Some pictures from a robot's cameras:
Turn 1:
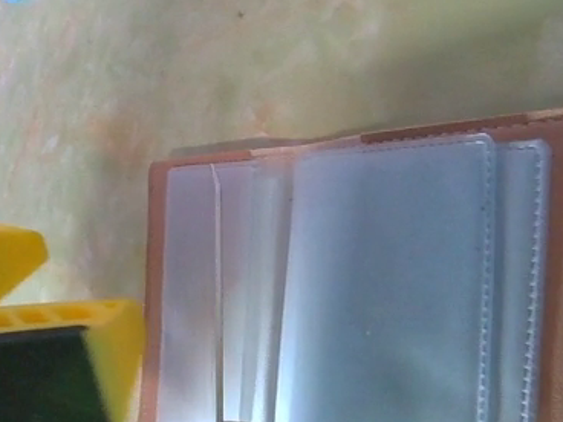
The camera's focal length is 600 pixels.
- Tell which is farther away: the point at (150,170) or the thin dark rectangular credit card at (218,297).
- the point at (150,170)
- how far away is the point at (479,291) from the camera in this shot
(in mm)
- ~119 mm
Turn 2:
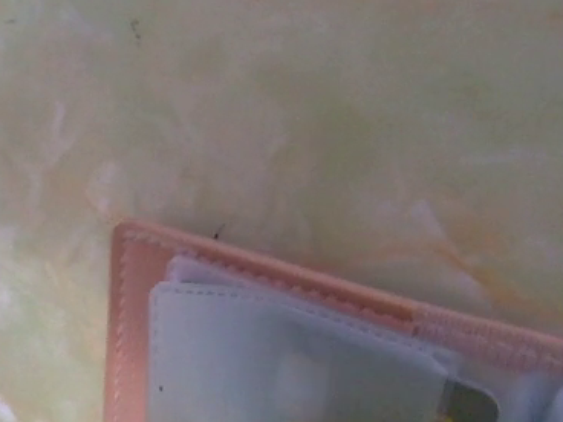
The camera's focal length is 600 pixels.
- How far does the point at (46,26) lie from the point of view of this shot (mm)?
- ~125 mm
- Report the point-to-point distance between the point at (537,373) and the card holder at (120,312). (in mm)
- ~80 mm
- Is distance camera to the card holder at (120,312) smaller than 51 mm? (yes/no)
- no
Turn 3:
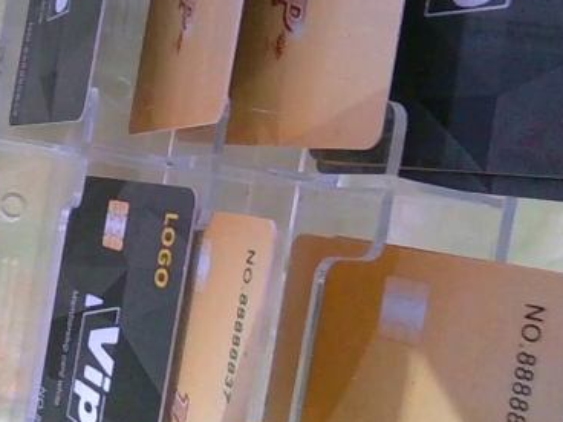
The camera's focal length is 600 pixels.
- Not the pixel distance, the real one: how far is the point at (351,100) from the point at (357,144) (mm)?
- ~8 mm
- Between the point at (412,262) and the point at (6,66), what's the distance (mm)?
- ~131 mm
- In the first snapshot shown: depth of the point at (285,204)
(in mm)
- ~168 mm
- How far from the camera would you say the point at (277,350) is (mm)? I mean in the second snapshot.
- ~101 mm
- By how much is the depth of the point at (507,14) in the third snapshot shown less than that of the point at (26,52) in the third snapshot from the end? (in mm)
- 283 mm
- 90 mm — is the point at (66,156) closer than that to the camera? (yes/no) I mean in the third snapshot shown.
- no
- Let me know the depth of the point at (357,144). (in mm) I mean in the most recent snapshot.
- ~106 mm
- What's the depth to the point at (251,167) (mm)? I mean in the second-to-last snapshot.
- ~105 mm
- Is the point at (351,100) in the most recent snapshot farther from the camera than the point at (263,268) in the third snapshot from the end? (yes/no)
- no
